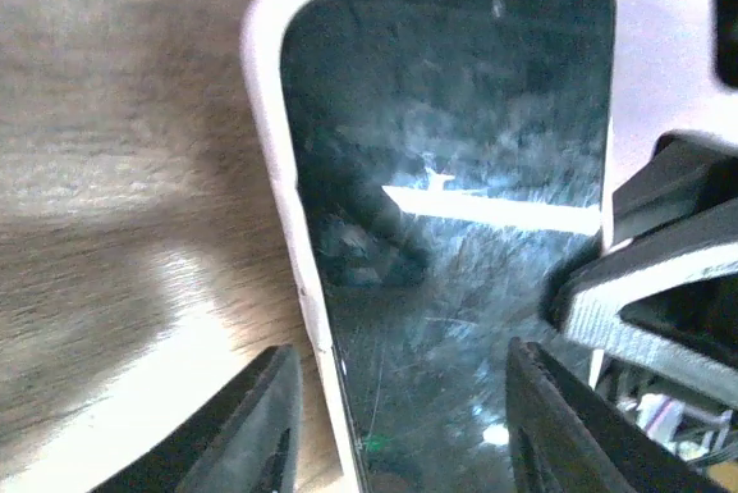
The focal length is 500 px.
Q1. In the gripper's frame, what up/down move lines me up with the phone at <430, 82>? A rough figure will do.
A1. up: 5 cm

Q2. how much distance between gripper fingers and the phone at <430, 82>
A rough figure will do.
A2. 5 cm

